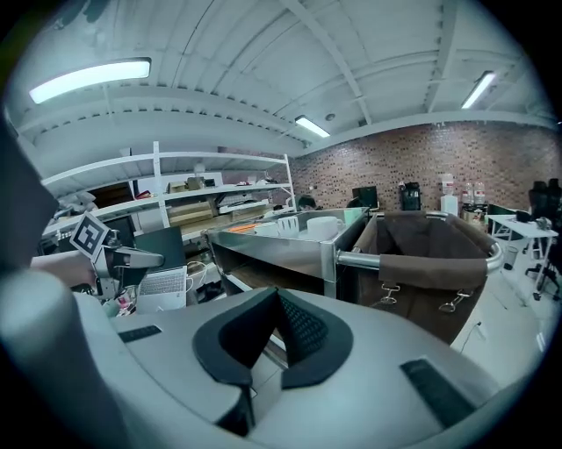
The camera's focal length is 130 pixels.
### Tell me if the spot at pixel 206,139 is beyond 3 meters from the camera.
A: No B: Yes
A

### Tell me if the spot at pixel 277,124 is beyond 3 meters from the camera.
A: No B: Yes
A

### Tell me if the spot at pixel 359,157 is beyond 2 meters from the camera.
A: No B: Yes
B

### Tell me if the spot at pixel 335,191 is beyond 5 meters from the camera.
A: No B: Yes
A

